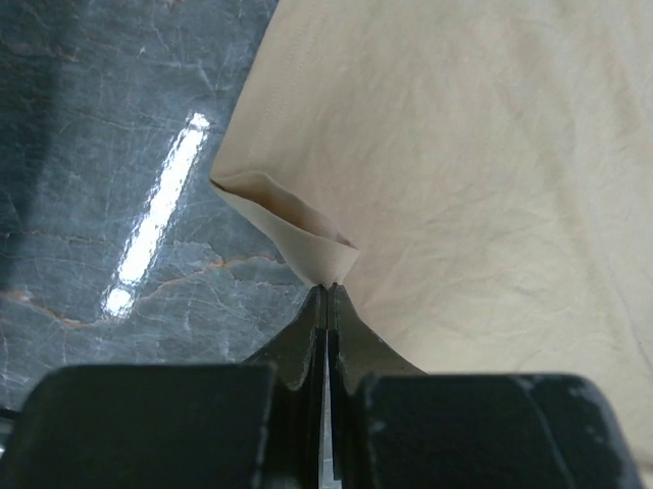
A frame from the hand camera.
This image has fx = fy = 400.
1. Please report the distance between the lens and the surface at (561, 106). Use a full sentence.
The camera is separated from the surface at (561, 106) by 9.1 inches.
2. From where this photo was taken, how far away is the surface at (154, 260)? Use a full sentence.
The camera sees the surface at (154, 260) at a depth of 8.2 inches.
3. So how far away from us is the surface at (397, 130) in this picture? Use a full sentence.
In this image, the depth of the surface at (397, 130) is roughly 8.5 inches.
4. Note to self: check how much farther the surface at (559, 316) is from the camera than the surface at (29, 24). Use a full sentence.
Along the depth axis, the surface at (559, 316) lies beyond the surface at (29, 24) by 3.7 inches.
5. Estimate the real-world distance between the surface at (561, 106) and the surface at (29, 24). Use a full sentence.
Between the surface at (561, 106) and the surface at (29, 24), the distance is 10.8 inches.
